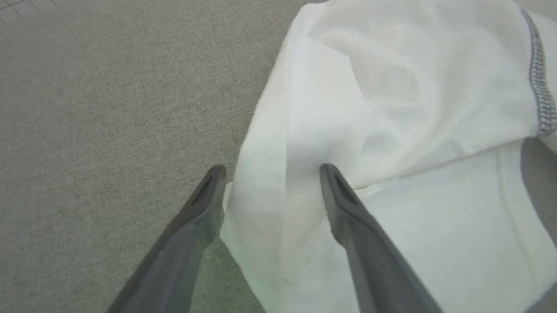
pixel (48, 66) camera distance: 18 cm
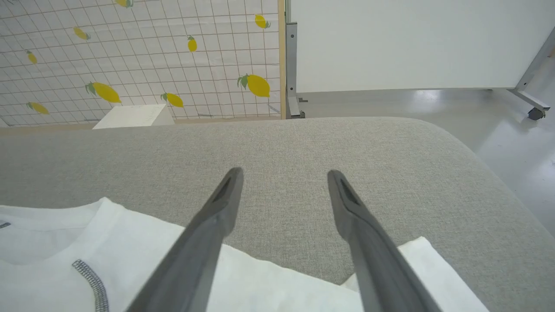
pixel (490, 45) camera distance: 84 cm
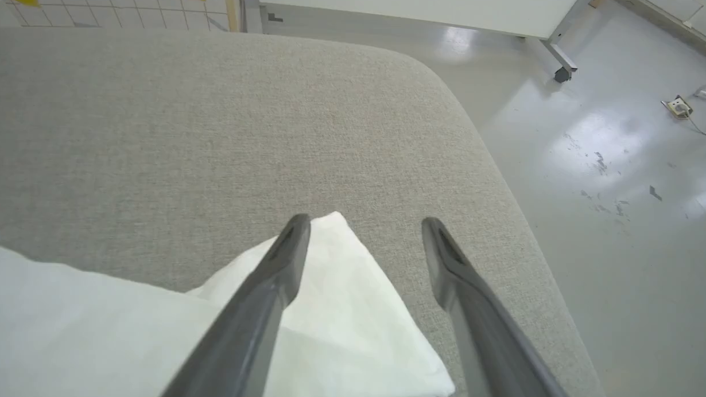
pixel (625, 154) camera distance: 90 cm
